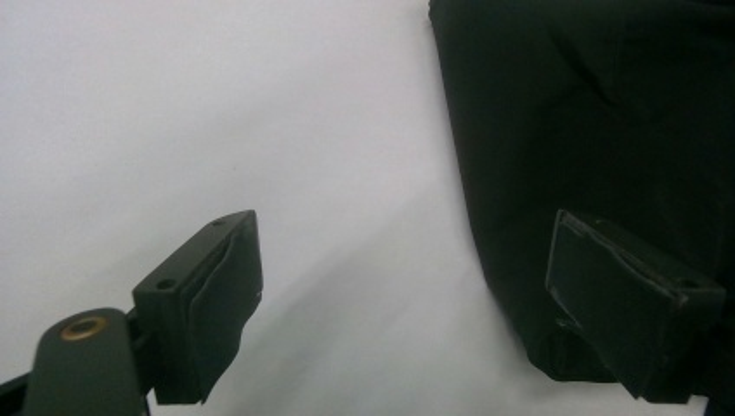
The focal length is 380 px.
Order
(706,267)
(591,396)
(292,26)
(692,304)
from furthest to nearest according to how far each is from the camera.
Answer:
(292,26) → (706,267) → (591,396) → (692,304)

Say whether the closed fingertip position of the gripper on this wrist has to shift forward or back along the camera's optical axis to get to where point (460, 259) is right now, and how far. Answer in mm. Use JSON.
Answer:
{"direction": "forward", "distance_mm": 39}

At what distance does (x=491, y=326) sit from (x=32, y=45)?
23.2 cm

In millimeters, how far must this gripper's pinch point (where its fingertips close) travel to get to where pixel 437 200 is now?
55

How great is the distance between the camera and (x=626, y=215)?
17.1 cm

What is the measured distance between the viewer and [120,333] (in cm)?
6.2

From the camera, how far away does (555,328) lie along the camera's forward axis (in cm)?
12.5

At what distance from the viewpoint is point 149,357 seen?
0.06 meters

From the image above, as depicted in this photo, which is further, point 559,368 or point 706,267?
point 706,267

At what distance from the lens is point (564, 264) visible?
0.285ft

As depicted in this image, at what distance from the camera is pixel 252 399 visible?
11.9 centimetres

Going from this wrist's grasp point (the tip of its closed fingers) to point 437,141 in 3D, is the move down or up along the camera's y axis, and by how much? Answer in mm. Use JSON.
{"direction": "up", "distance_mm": 39}

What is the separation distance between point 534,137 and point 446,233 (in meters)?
0.07

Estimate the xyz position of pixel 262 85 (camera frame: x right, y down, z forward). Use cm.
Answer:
(-5.0, -5.8, 17.9)

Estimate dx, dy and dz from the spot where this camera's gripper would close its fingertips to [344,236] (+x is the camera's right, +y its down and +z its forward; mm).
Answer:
(-19, 4, 36)

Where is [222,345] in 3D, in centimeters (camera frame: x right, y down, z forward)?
(-3.0, 2.8, 7.7)

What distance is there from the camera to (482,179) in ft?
0.56

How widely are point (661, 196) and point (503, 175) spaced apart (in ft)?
0.26

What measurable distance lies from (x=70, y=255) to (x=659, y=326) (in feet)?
0.55

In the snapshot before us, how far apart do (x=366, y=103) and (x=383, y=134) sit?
20mm

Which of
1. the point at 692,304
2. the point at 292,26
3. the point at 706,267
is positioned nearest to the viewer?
the point at 692,304

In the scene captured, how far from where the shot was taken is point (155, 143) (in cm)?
15.6

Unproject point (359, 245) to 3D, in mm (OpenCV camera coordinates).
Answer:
(-3, 15, 149)

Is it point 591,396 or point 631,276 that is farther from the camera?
point 591,396

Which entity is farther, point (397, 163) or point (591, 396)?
point (397, 163)

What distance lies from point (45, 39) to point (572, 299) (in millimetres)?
235

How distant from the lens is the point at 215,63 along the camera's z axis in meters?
0.18
